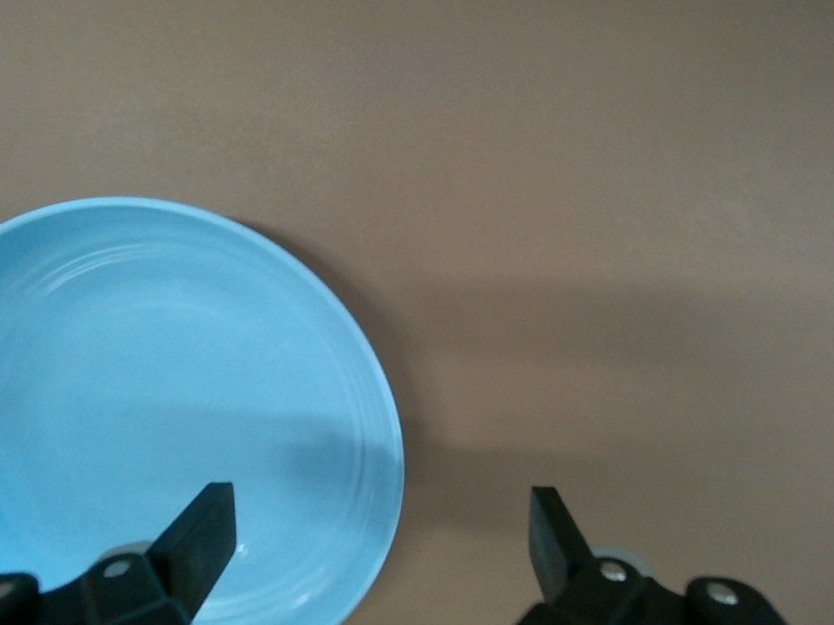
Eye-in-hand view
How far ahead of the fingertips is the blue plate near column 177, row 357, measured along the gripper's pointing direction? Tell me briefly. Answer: About 4.4 centimeters.
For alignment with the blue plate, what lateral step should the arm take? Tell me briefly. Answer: Approximately 8.6 centimeters to the left.
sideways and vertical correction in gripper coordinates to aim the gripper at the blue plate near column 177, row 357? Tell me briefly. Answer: Move 8.6 centimeters to the left and 3.8 centimeters up.
